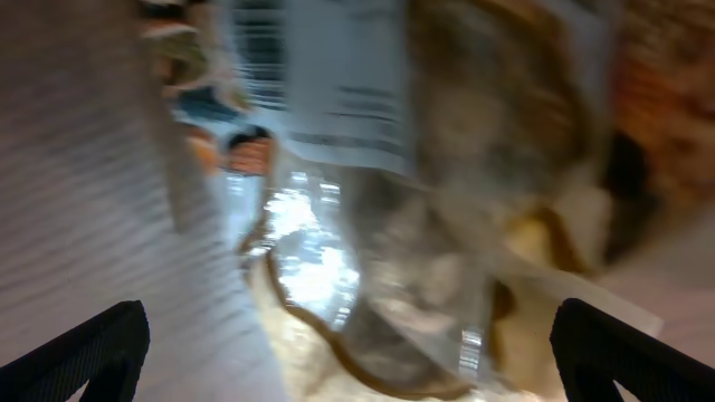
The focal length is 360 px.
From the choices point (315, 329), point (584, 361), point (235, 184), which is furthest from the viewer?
point (315, 329)

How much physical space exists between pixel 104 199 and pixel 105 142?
0.02m

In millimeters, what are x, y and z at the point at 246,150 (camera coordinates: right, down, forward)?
(-30, -14, 101)

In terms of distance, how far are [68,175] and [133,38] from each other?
0.04 metres

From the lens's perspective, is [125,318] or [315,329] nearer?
[125,318]

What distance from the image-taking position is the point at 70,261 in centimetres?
11.5

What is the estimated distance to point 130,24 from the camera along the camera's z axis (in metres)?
0.09

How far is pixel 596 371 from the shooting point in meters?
0.08

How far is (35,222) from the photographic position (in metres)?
0.11

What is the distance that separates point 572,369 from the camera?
8.5 cm

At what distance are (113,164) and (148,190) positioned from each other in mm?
12

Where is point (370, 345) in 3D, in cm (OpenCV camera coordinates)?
(0.6, 5.2, 12.9)

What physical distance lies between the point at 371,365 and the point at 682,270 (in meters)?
0.18

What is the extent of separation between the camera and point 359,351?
131 mm

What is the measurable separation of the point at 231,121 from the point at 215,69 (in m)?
0.01

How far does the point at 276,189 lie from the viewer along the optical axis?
0.10 m

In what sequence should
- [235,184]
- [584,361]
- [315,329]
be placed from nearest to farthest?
[584,361], [235,184], [315,329]

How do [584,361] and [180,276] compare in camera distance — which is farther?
[180,276]

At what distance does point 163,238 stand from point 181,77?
5.3cm

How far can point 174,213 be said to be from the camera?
11.5 centimetres

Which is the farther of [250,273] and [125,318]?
[250,273]

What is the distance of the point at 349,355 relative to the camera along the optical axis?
0.13m

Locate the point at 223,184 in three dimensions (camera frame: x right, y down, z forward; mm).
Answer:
(-39, -4, 109)
